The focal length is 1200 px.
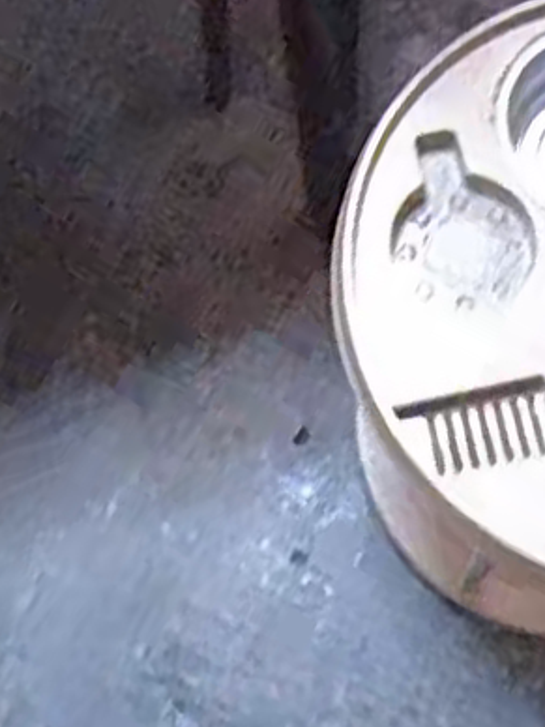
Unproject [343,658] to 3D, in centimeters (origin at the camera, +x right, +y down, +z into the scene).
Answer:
(6.6, 26.5, 113.9)

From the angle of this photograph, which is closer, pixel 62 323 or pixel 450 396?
pixel 450 396

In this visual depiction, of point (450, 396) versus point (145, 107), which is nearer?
point (450, 396)

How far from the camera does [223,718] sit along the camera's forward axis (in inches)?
44.28

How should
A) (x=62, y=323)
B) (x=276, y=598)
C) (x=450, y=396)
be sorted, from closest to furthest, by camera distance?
(x=450, y=396) < (x=276, y=598) < (x=62, y=323)

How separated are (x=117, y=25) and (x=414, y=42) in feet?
1.091

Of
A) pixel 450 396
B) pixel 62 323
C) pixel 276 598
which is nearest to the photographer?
pixel 450 396

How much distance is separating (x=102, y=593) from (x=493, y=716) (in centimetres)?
37.3

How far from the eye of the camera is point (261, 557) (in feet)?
3.831

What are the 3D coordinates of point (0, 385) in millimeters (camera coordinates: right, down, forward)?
(-273, 19, 1229)

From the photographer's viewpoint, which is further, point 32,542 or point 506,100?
point 32,542

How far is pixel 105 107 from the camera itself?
1263 millimetres

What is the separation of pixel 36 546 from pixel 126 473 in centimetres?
10.7

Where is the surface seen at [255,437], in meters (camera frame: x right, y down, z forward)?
(-0.016, 0.069, 1.177)

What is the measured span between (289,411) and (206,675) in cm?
24.9

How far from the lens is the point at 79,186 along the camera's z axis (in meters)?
1.275

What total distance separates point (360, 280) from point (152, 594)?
54.5cm

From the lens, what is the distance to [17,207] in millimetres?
1264

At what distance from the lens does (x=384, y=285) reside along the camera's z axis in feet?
2.337

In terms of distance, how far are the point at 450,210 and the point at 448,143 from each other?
4.3 centimetres

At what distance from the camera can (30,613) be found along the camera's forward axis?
3.836ft

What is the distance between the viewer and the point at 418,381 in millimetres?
684

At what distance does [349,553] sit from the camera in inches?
45.62
